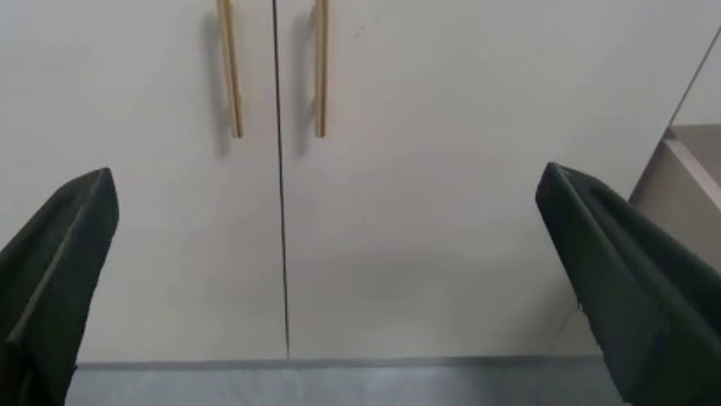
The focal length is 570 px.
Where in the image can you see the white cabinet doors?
(433, 153)

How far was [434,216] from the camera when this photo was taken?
683 millimetres

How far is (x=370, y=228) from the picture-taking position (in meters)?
0.686

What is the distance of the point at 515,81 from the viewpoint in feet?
1.851

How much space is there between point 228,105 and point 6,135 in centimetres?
24.1

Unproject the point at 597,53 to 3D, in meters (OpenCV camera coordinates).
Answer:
(0.214, -0.137, 0.555)

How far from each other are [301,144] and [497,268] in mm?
328

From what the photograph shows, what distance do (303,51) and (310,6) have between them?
43 mm

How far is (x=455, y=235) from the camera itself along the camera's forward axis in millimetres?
708

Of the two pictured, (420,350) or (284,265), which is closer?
(284,265)

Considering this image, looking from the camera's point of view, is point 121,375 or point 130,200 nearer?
point 130,200

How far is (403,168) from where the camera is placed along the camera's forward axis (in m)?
0.625

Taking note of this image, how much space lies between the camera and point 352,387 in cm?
95.6

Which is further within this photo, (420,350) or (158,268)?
(420,350)

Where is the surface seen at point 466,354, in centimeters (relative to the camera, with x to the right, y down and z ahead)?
(15.7, 23.2, 89.7)

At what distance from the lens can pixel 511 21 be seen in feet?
1.710

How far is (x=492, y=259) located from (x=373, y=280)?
0.152m

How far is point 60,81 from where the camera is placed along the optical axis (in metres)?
0.507
